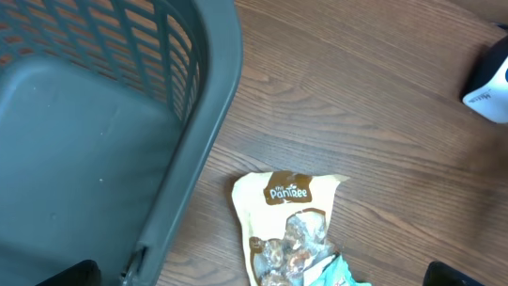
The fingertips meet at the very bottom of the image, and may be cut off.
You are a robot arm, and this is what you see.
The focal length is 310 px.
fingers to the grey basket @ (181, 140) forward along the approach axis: 7 cm
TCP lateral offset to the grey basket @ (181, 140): 4 cm left
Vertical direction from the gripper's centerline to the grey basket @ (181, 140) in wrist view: up
